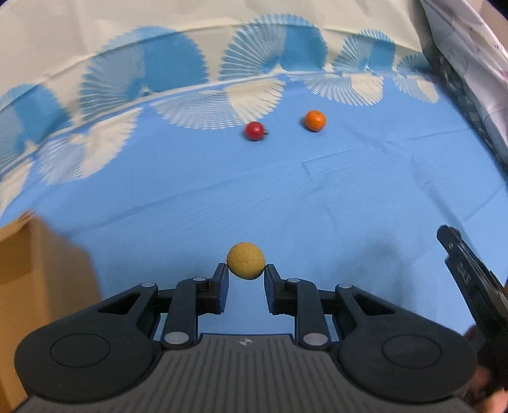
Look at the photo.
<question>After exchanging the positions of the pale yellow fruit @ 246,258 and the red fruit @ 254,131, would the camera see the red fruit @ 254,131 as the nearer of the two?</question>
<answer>yes</answer>
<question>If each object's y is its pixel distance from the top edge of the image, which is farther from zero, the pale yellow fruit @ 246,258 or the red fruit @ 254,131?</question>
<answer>the pale yellow fruit</answer>
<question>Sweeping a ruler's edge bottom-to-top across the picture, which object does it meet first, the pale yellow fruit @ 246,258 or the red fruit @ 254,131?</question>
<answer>the pale yellow fruit</answer>
